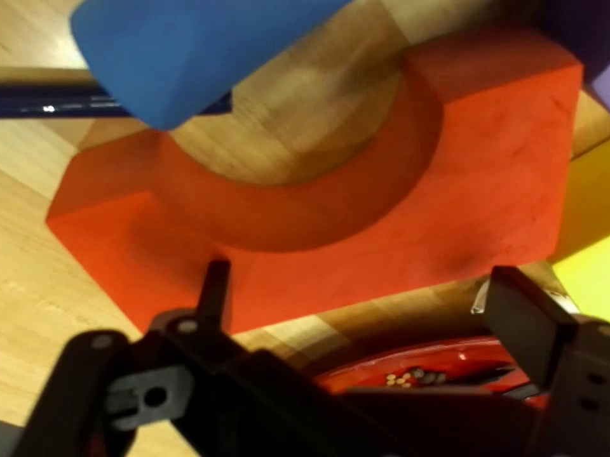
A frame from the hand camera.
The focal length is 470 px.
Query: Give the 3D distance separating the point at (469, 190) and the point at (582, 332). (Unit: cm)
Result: 4.6 cm
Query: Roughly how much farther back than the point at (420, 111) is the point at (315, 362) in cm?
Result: 12.9 cm
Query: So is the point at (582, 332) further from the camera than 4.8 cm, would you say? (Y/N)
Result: Y
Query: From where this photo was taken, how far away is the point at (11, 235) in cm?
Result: 18.0 cm
